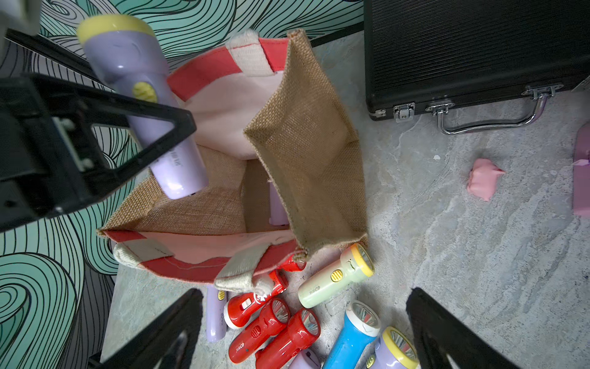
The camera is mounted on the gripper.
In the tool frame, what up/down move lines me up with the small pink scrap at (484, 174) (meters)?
0.020 m down
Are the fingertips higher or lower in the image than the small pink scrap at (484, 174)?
lower
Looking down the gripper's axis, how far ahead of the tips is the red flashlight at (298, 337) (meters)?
roughly 0.117 m
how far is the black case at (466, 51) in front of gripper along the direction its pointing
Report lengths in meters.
roughly 0.248 m
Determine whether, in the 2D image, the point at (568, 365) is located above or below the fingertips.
below
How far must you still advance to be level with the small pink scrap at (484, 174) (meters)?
roughly 0.175 m
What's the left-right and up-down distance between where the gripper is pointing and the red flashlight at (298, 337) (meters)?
0.003 m left and 0.242 m down
